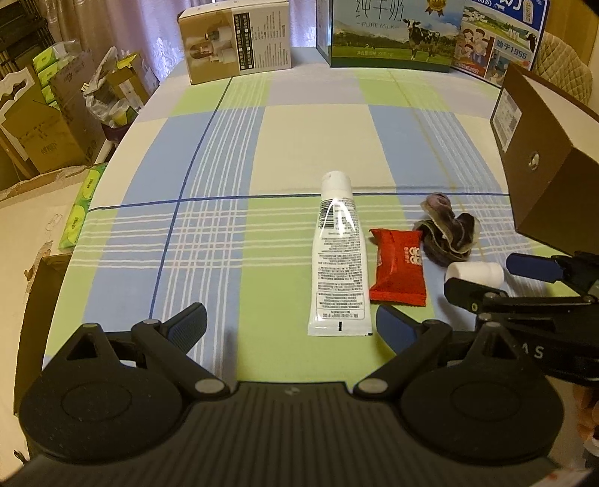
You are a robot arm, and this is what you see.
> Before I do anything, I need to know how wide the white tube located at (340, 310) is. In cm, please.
~4.1 cm
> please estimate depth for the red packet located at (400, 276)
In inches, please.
~7.6 in
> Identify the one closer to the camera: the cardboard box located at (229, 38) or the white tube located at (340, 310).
the white tube
